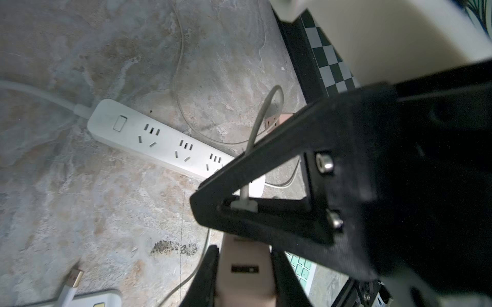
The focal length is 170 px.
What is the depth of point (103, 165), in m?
0.192
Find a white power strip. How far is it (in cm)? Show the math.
Pixel: (120, 127)
Edge pixels: (150, 160), (167, 126)
Size in the image = √((167 − 150)² + (160 − 126)²) = 38 px
True size ≈ 4.2 cm
Depth = focal length × true size / size in the image = 170 × 4.2 / 38 = 18.8 cm
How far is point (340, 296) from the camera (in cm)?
36.0
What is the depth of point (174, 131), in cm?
20.8
